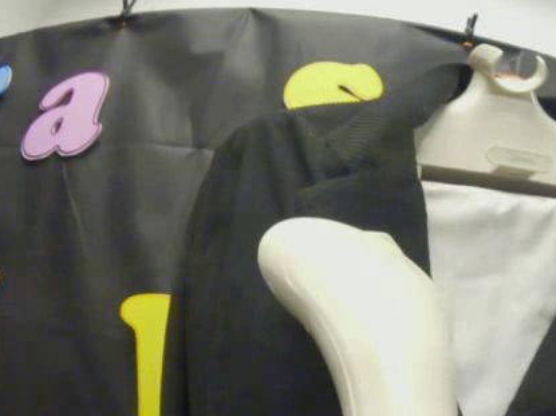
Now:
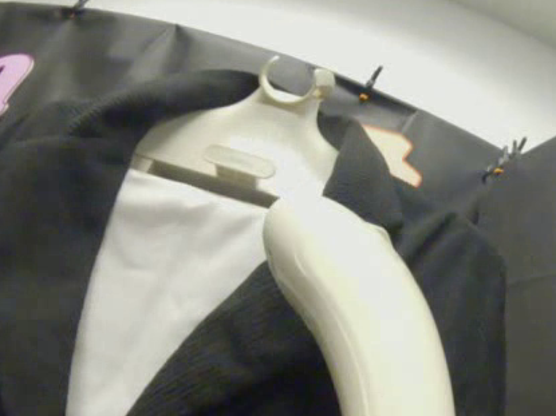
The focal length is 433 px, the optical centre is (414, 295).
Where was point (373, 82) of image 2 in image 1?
[471, 29]
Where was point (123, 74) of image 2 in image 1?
[221, 66]
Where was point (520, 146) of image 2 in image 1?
out of view
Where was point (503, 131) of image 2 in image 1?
out of view
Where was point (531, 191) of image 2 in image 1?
out of view
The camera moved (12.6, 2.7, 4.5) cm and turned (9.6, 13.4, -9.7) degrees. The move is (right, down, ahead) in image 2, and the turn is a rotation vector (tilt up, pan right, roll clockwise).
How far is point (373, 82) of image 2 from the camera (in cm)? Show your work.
Same point in image 1: (471, 29)
Lens distortion: too large to triangulate
Estimated depth ≈ 85.5 cm
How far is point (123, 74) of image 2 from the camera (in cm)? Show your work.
Same point in image 1: (221, 66)
Lens distortion: too large to triangulate
Estimated depth ≈ 59.5 cm
